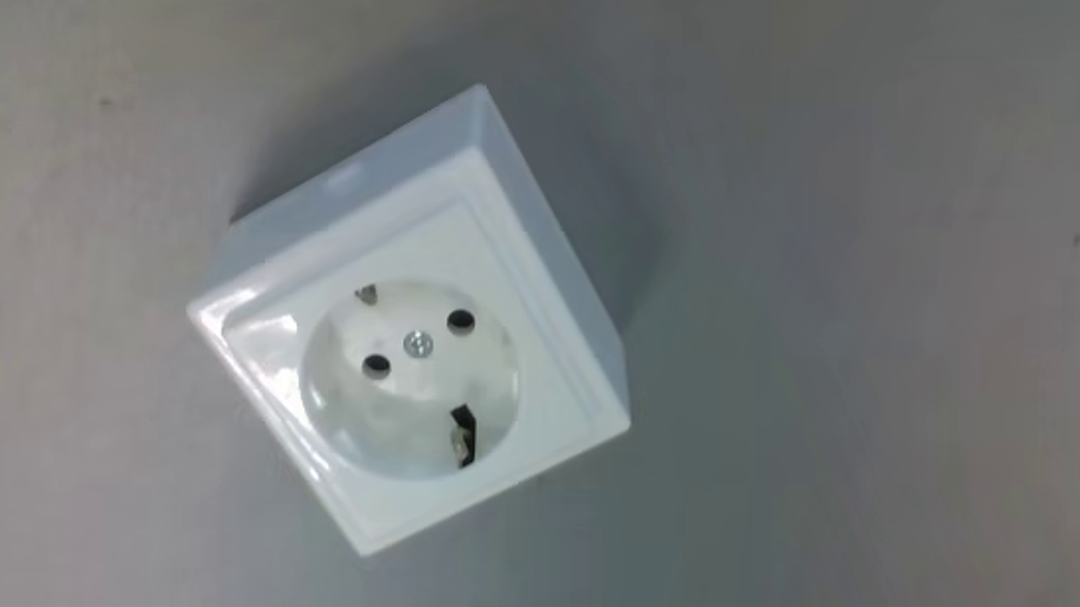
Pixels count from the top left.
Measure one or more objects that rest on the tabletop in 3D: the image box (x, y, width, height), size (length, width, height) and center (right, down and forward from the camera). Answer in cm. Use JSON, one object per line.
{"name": "white power socket", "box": [190, 87, 439, 467], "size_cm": [6.0, 6.0, 5.3], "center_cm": [-2.2, 0.1, 24.2]}

